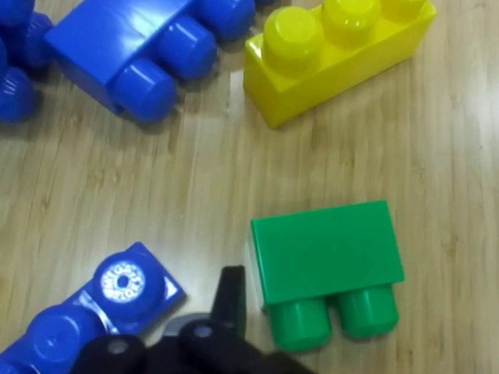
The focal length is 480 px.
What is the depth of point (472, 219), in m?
0.26
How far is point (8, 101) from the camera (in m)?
0.23
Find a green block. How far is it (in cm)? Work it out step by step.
Location: (325, 249)
Endpoints: (262, 287), (401, 264)
Size in pixels = √((401 - 262)² + (287 - 264)²) = 141 px
True size ≈ 6.1 cm
Distance from the camera = focal length · true size / size in pixels = 480 · 6.1 / 141 = 20.8 cm
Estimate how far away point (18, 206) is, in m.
0.24
